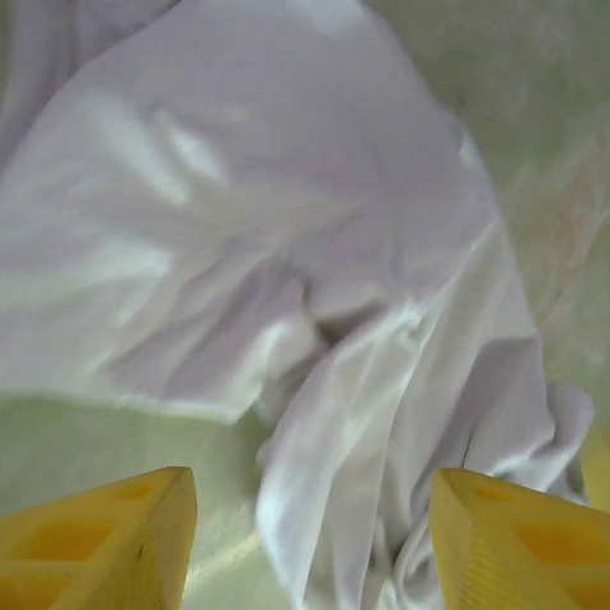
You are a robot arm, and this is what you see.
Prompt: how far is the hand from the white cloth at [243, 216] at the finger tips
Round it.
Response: about 18 centimetres

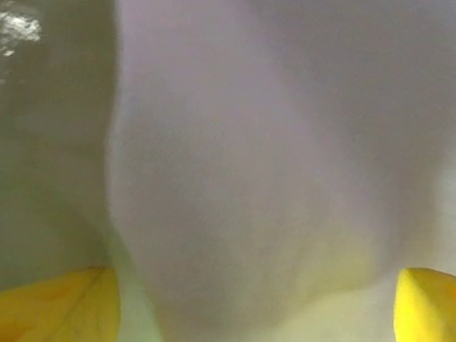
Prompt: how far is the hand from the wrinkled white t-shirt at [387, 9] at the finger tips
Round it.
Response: about 5 centimetres

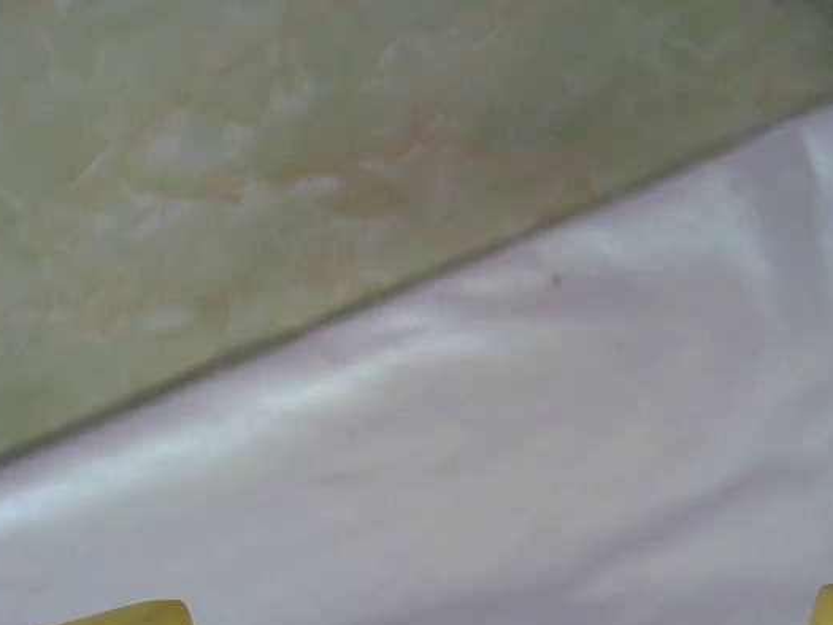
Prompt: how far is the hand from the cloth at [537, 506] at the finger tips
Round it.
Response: about 10 centimetres

